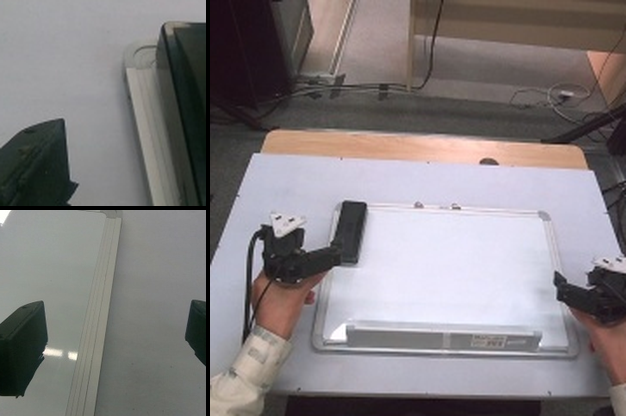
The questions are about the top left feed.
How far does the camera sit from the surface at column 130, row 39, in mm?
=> 254 mm, roughly.
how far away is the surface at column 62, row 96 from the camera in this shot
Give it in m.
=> Depth: 0.221 m.
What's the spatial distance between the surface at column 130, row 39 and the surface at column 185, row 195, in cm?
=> It comes to 13.2 cm.
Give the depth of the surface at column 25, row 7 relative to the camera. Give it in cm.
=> 27.4 cm from the camera.
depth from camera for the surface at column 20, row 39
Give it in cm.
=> Approximately 25.2 cm.
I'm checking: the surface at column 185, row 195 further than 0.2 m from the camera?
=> no
